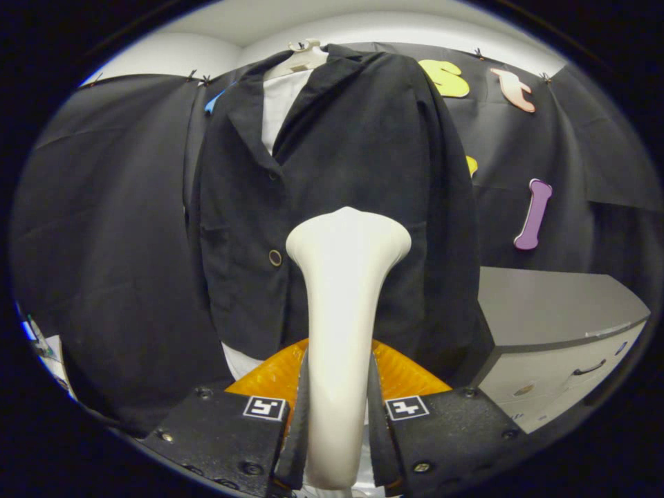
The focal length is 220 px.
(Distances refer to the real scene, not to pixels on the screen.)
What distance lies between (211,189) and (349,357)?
331mm

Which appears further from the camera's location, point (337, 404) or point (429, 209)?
point (429, 209)

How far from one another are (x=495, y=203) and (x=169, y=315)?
1.393 m

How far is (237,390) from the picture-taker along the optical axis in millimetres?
70

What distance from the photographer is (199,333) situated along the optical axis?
908mm

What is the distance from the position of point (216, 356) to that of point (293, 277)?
3.768 feet

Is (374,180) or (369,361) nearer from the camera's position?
(369,361)

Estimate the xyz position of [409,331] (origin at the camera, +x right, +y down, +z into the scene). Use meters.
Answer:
(0.090, 0.111, 0.234)

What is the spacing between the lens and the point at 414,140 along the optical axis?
22.2 centimetres

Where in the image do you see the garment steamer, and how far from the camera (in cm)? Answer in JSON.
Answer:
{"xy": [342, 325], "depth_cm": 11.5}

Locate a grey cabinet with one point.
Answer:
(556, 325)

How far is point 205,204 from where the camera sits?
31.1 centimetres

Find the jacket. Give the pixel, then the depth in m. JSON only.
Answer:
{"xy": [335, 173], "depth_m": 0.240}

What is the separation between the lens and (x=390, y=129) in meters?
0.223

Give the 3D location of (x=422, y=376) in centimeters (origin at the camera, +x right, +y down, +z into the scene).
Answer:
(4.2, 6.9, 8.2)

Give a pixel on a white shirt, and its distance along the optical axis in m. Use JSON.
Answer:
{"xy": [279, 104], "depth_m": 0.267}

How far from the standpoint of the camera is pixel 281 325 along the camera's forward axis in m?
0.278

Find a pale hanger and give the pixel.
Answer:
(303, 58)

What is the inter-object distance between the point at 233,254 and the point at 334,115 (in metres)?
0.257

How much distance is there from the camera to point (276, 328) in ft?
0.924

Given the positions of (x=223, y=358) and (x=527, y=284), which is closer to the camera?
(x=527, y=284)

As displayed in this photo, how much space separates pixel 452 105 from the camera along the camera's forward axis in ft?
1.667
